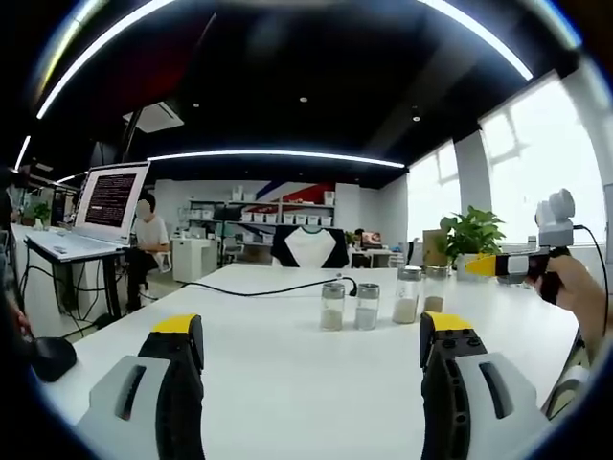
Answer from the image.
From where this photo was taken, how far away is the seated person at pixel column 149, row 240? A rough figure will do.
1.6 m
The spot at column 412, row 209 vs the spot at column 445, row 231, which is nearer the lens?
the spot at column 445, row 231
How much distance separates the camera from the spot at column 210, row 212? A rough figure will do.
4.9 m
